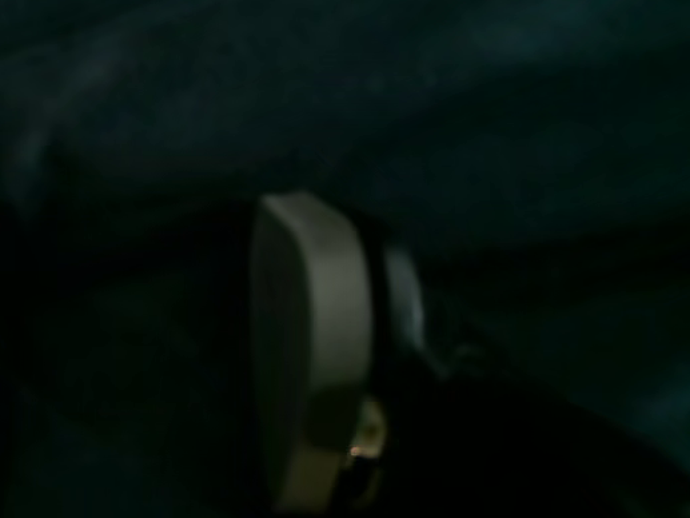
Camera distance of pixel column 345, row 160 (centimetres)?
The range from the camera to pixel column 345, row 160 is 11.6 cm.

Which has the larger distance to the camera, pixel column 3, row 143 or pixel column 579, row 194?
As for pixel column 3, row 143 and pixel column 579, row 194, the farther away is pixel column 579, row 194.

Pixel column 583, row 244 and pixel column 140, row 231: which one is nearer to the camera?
Of pixel column 140, row 231 and pixel column 583, row 244, the one nearer the lens is pixel column 140, row 231.

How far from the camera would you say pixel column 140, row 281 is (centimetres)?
Looking through the camera, pixel column 140, row 281 is about 10.9 cm away.

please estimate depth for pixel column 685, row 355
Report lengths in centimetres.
From where the picture was taken, pixel column 685, row 355 is about 13.4 cm away.

